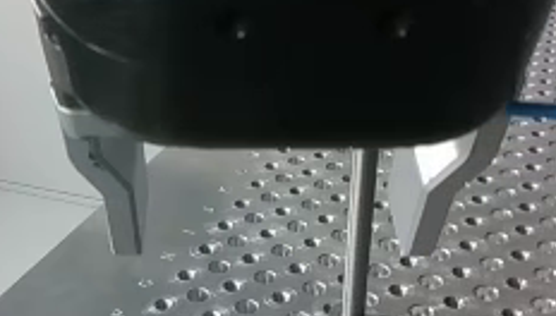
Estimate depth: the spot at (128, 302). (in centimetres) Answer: Approx. 27.1 centimetres
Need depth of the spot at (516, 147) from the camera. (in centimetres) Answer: Approx. 38.9 centimetres
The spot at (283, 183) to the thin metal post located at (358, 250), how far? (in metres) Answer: Approx. 0.122 metres
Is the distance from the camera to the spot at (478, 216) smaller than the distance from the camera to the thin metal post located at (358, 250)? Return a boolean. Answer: False
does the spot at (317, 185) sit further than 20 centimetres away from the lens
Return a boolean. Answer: True
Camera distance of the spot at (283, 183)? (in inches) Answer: Approx. 14.1 inches
